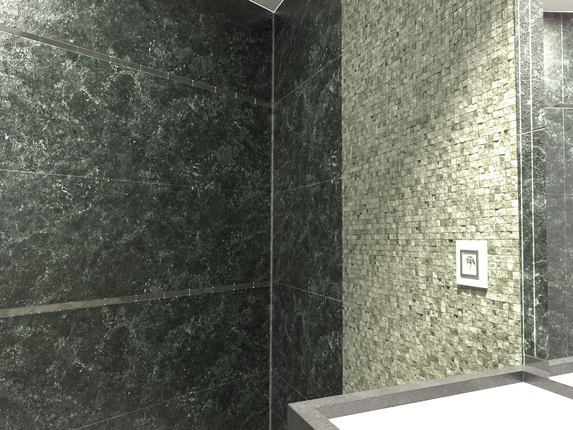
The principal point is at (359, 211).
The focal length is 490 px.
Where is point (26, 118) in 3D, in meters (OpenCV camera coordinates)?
(-1.36, -0.38, 2.00)

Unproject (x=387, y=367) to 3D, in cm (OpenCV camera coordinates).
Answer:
(10, 57, 180)

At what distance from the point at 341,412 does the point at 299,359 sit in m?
1.75

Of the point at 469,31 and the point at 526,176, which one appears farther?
the point at 469,31

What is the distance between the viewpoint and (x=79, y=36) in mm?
2175

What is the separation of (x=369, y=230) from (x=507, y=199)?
0.76m

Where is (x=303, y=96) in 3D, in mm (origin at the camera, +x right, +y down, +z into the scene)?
(-307, -625, 2650)

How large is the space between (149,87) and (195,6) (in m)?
0.57

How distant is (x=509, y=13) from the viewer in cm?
128

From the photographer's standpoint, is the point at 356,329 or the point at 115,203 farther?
the point at 115,203

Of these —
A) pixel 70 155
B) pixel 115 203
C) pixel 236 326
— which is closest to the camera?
pixel 70 155

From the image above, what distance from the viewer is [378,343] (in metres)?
1.86

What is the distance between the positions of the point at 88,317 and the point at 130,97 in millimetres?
1045

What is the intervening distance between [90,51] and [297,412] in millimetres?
2038

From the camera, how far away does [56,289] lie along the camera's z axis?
6.80 ft

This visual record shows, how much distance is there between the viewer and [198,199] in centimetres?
266

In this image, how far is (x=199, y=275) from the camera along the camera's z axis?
8.70ft

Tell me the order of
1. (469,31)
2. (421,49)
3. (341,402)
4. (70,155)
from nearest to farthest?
(341,402) → (469,31) → (421,49) → (70,155)

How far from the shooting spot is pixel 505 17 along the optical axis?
1.30 meters

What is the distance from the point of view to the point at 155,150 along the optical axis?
2.46 metres

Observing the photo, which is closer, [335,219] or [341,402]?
[341,402]

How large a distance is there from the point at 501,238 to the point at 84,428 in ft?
6.58

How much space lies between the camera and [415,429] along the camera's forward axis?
1009 mm
